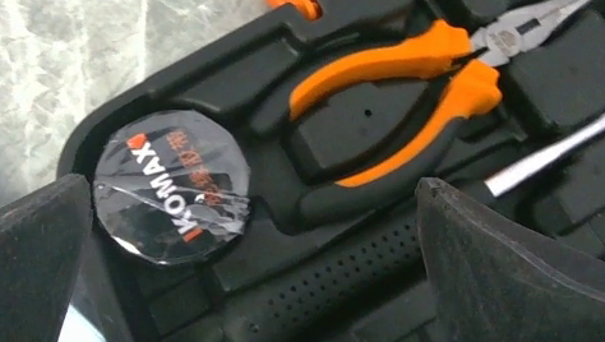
How far away from the viewer does the black tool case seen at (539, 199) sit? Reply in plain English. -> About 8.2 inches.
Out of the spot at (35, 308) and the spot at (380, 78), which is closer in? Reply in plain English. -> The closer one is the spot at (35, 308).
Judging from the image, how far is the spot at (35, 308) from the black tool case seen at (539, 199)? Reply in plain English. -> Roughly 6.7 inches in a straight line.
what is distance of the spot at (0, 69) to the camera
Reply in plain English. -> I'd estimate 8.7 inches.
